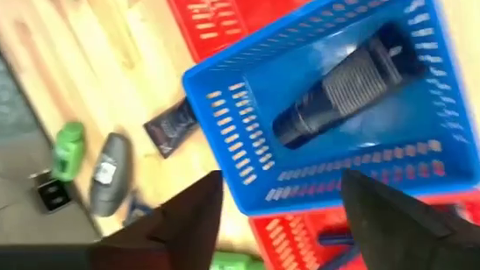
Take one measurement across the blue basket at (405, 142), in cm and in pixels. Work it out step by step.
Actual size ~ 14.8 cm
Opposite edges: (211, 144), (455, 71)
Size in pixels = sqrt((455 - 211)**2 + (144 - 71)**2) = 255 px
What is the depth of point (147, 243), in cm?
5.7
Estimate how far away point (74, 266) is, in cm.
3.5
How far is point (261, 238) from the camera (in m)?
0.221
